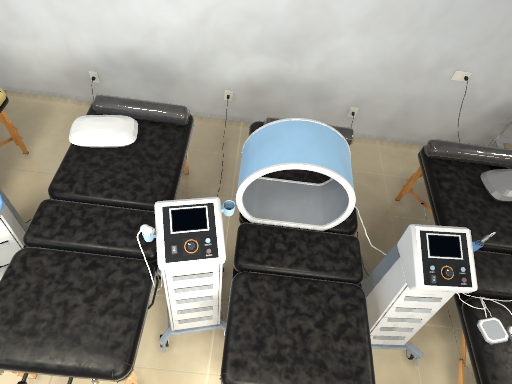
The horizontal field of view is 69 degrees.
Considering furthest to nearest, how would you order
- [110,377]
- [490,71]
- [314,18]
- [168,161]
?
[490,71] → [314,18] → [168,161] → [110,377]

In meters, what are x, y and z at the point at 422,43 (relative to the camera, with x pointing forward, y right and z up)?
(2.866, 1.277, 1.139)

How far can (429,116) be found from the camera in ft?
11.22

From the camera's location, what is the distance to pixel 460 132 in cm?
354.6

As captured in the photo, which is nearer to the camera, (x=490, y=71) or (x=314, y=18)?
(x=314, y=18)

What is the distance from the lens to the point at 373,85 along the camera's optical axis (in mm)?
3197

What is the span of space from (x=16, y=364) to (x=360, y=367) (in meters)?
1.55

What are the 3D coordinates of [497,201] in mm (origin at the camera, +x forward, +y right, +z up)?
(2498, 1614, -63)

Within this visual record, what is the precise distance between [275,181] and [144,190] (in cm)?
79.9

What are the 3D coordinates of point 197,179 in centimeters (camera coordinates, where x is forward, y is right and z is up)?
(315.1, -49.3, 10.5)

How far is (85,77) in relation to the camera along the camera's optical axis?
334.3 centimetres

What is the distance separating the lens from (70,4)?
2.82m

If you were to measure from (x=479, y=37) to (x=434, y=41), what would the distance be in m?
0.32

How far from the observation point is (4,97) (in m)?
2.64

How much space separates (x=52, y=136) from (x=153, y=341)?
202.8cm

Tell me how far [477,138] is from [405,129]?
2.321ft

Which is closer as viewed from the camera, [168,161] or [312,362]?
[312,362]

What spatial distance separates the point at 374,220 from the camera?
3103mm

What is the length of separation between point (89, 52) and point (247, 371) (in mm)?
2801

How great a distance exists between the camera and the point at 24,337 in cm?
168.5

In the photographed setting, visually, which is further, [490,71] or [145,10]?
[490,71]

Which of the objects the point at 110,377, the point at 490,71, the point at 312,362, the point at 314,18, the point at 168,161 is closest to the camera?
the point at 110,377

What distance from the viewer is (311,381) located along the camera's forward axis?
171.0 cm
